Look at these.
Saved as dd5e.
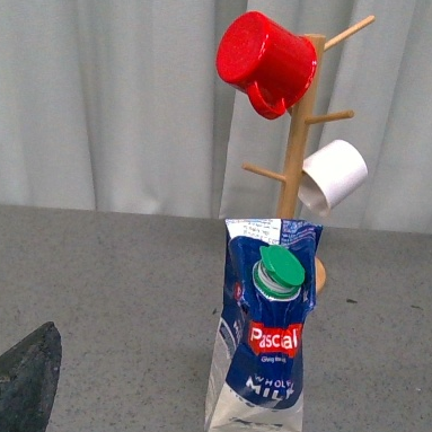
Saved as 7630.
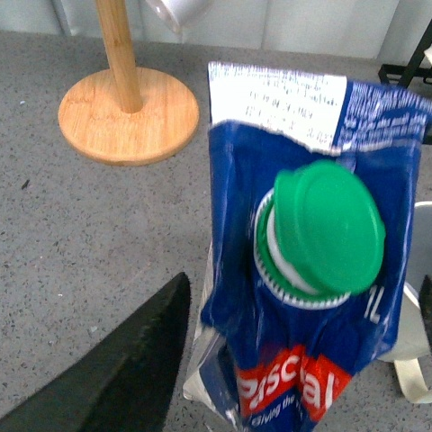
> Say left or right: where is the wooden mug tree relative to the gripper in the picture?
left
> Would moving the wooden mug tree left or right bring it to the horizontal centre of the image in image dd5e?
left
